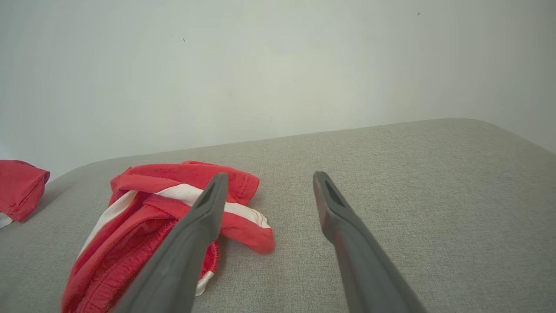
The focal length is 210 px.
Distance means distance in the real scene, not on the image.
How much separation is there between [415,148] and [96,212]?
512 millimetres

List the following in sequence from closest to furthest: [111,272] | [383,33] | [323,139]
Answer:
[111,272], [323,139], [383,33]

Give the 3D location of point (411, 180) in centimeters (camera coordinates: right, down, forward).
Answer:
(16.7, 1.0, 26.7)

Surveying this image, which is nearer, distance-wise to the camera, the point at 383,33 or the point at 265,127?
the point at 383,33

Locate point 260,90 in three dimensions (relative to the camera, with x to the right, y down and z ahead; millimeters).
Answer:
(-52, -231, 595)

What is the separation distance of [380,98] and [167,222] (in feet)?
1.92

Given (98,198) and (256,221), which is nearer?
(256,221)

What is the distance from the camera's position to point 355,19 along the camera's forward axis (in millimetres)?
491

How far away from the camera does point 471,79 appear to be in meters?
0.52

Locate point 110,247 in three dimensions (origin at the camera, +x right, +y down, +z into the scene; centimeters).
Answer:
(-13.7, 6.1, 16.7)

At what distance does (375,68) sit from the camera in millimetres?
535

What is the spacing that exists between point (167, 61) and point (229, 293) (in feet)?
2.09

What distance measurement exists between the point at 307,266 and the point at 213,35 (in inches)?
23.36

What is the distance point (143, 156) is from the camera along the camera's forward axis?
53.5 cm

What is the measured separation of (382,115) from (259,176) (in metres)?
0.44

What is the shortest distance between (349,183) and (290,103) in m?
0.39

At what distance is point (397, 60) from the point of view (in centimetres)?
52.0

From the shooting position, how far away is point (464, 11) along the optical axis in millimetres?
453

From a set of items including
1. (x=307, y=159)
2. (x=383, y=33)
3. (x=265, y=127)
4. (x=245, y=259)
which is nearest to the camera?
(x=245, y=259)

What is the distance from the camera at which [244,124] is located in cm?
64.9

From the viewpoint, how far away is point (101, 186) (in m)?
0.41

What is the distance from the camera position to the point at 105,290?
165mm

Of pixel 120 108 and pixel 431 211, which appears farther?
pixel 120 108
